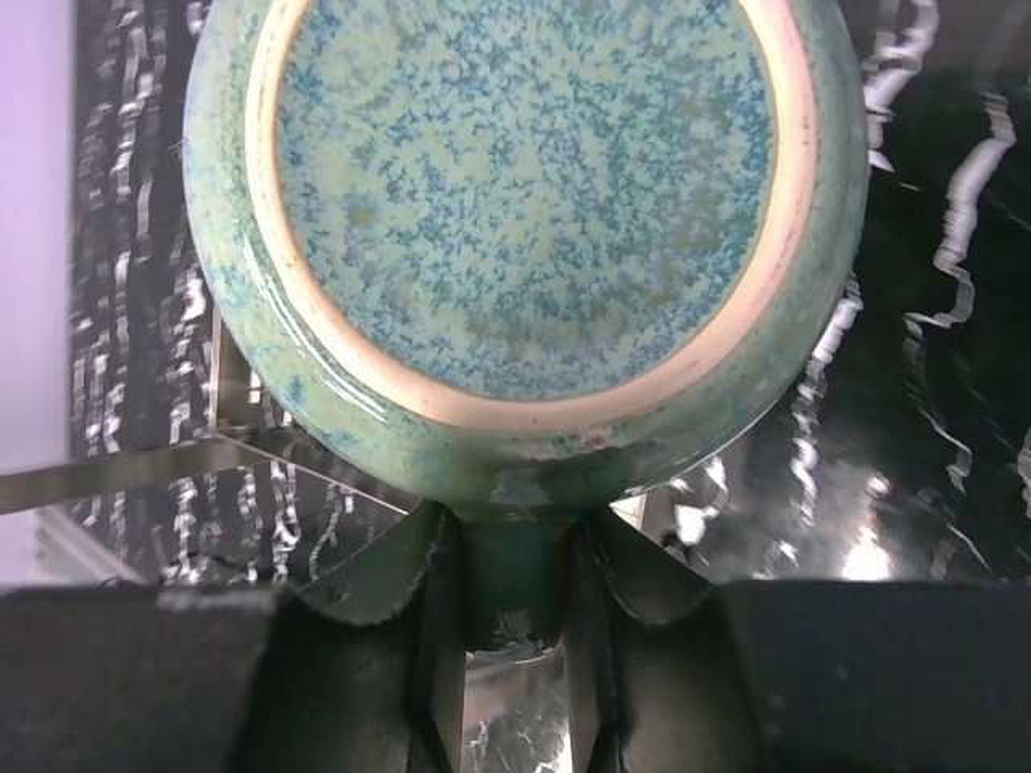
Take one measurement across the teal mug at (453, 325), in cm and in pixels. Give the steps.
True span: about 9.0 cm
Opposite edges: (229, 325), (823, 325)
Span in pixels = 823 - 229 = 594 px
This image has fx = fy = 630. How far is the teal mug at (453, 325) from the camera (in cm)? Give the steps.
Distance = focal length * true span / span in pixels = 630 * 9.0 / 594 = 9.5 cm
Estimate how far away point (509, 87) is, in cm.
9.0
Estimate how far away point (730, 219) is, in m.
0.089
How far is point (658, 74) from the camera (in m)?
0.089
